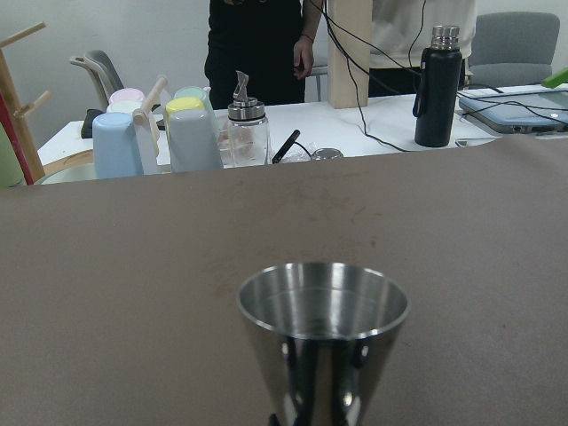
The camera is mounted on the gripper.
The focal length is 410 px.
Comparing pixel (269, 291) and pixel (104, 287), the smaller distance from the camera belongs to pixel (269, 291).
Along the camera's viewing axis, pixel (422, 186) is 46.5 cm out.
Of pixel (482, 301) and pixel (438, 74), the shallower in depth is pixel (482, 301).
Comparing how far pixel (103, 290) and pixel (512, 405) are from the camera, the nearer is pixel (512, 405).
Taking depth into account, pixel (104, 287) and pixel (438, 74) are 70.5 cm apart.
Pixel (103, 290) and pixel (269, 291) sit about 17.5 cm from each other.
